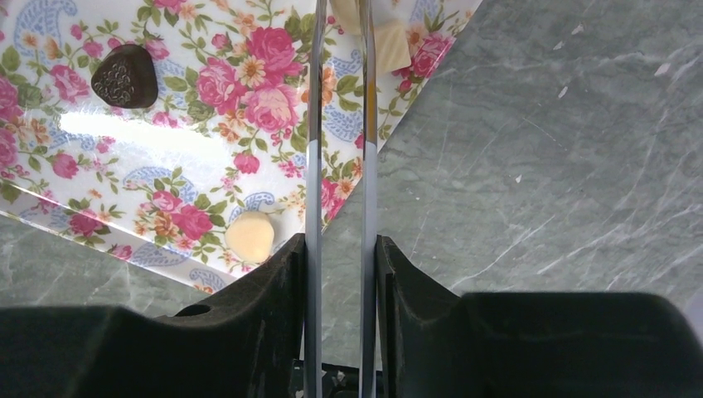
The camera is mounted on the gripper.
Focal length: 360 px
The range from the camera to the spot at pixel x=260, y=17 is 199 millimetres.
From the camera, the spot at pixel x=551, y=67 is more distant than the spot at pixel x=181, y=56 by 40 millimetres.
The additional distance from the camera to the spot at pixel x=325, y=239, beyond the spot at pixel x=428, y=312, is 199 millimetres.
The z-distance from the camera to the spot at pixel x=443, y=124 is 245 millimetres.
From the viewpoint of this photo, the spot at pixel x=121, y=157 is 218 millimetres away.
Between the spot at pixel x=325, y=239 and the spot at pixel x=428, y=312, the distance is 203 millimetres.
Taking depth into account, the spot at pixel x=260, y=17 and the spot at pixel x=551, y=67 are 189 millimetres apart.
